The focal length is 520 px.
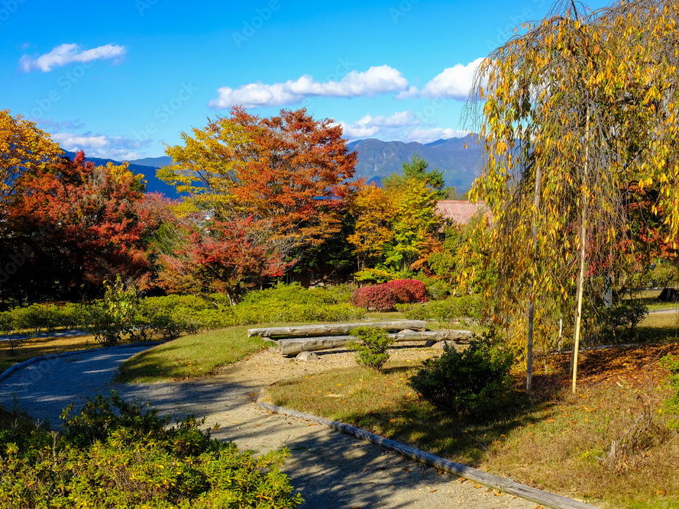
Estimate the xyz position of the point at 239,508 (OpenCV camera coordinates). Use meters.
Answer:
(-0.58, 1.47, 3.00)

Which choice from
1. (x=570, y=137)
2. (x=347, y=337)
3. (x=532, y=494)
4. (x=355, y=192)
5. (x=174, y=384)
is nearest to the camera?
(x=532, y=494)

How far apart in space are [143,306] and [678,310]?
17220 mm

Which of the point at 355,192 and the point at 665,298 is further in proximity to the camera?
the point at 355,192

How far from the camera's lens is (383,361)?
29.9ft

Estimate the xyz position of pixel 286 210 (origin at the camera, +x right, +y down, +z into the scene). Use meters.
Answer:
(-2.59, -2.15, 25.09)

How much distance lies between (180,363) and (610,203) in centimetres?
873

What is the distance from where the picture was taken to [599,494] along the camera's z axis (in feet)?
13.4

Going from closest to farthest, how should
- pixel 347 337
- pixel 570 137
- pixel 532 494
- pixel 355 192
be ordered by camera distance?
pixel 532 494 → pixel 570 137 → pixel 347 337 → pixel 355 192

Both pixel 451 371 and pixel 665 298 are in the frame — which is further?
pixel 665 298

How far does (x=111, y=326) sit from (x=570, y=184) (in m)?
12.7

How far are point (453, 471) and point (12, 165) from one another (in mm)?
23026

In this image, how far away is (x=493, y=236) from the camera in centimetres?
656

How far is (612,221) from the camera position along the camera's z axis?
5.93 metres

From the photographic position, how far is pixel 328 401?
778cm

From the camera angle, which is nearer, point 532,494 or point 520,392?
point 532,494

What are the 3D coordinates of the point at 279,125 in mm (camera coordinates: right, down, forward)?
(-2968, -6364, 25488)

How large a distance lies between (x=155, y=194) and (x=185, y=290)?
8.73 meters

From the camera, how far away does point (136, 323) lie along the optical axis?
48.2 feet

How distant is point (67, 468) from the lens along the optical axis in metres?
3.54

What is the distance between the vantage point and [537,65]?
600 centimetres

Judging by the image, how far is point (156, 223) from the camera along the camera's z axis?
79.5 ft

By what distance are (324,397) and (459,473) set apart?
11.4 feet
